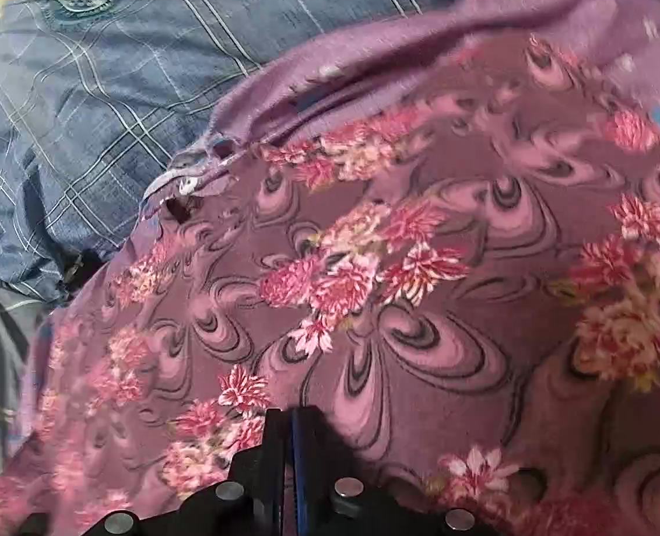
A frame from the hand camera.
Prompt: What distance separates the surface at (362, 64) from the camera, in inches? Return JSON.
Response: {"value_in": 7.7}

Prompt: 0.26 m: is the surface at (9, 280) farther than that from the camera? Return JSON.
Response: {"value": true}

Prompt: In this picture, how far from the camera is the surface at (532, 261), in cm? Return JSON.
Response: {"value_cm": 9.3}

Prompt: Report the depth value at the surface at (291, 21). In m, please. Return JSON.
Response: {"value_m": 0.258}

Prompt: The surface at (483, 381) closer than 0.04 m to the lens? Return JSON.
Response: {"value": false}

